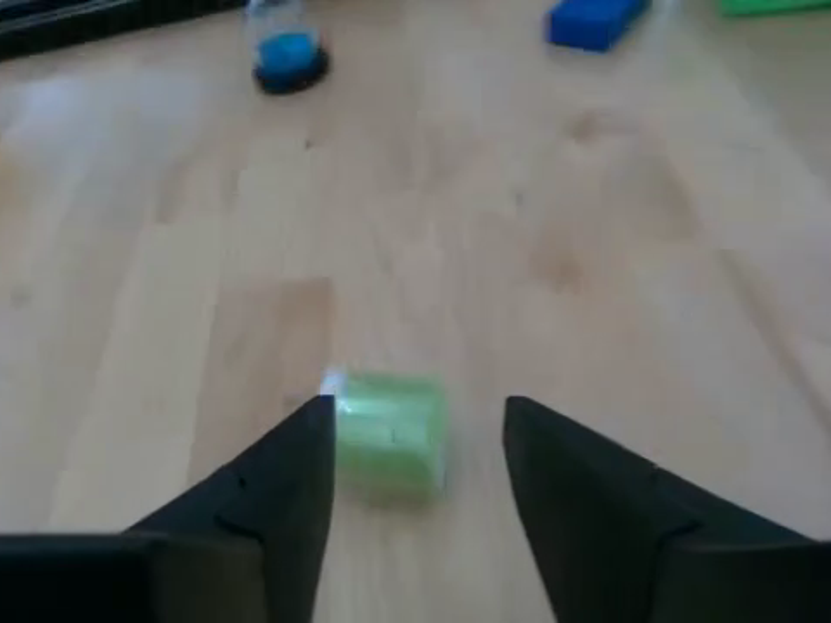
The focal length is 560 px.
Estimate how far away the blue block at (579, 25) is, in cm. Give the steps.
True size ≈ 3.9 cm
Edge pixels: (547, 25), (629, 25)
Apparent size = 629 - 547 = 82 px
Depth = focal length * true size / apparent size = 560 * 3.9 / 82 = 26.6 cm
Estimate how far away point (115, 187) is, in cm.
28.8
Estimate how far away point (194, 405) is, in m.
0.194
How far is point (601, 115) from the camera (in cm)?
24.8
